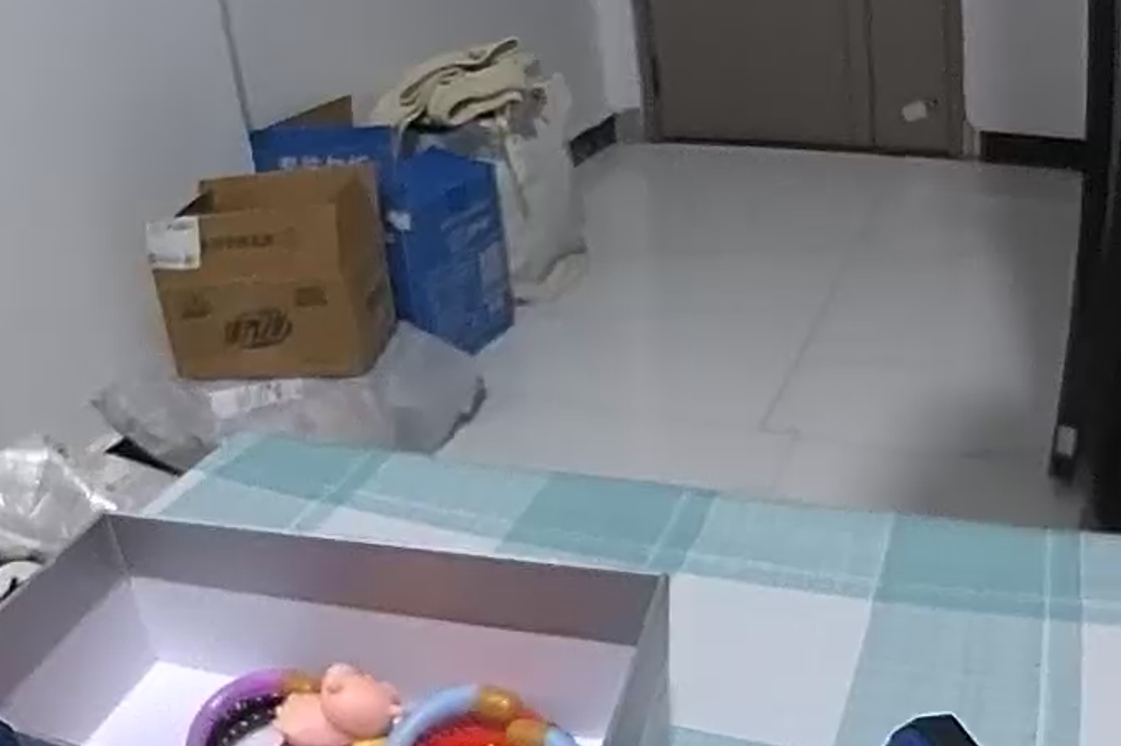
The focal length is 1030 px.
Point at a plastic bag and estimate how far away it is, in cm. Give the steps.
Location: (423, 390)
Edges: (138, 444), (479, 375)
Apparent span = √((479 − 138)² + (444 − 375)²) = 348 px
Physical span ≈ 45.0 cm
Depth = focal length × physical span / apparent span = 1030 × 45.0 / 348 = 133.2 cm
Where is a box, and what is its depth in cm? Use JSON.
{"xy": [100, 660], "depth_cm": 31.5}
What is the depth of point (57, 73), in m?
1.134
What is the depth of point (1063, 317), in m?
1.416
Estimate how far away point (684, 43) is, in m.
2.455
